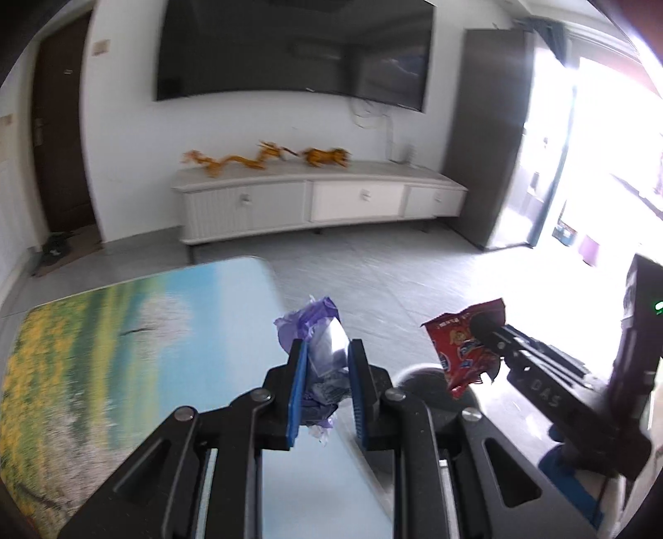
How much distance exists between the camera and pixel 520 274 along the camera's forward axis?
1.461 meters

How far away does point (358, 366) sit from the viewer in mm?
97

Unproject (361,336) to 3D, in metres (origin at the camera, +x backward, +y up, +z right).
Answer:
(-0.924, -0.213, 0.122)

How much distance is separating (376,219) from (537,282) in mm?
1317

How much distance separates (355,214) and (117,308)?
4.109 feet

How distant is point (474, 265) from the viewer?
1.454 meters

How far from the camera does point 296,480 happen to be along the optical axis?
7.18 inches

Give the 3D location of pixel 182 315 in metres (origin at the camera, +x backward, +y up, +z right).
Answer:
(-0.323, -0.052, -0.210)

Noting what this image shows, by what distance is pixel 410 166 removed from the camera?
5.262ft

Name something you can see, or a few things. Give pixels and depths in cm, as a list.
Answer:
- crumpled purple wrapper (321, 353): 12.0 cm
- table (124, 332): 27.8 cm

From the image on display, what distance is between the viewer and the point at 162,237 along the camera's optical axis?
1.260m

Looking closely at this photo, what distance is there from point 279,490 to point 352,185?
4.251ft

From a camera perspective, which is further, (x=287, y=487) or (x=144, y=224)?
(x=144, y=224)

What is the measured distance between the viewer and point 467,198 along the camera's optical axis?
63.96 inches

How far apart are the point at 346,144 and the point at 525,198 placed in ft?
4.594

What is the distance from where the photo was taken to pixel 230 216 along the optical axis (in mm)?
1095

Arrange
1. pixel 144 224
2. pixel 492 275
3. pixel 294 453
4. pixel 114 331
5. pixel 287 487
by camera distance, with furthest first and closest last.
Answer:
pixel 492 275 > pixel 144 224 > pixel 114 331 > pixel 294 453 > pixel 287 487

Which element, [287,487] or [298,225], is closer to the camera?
[287,487]
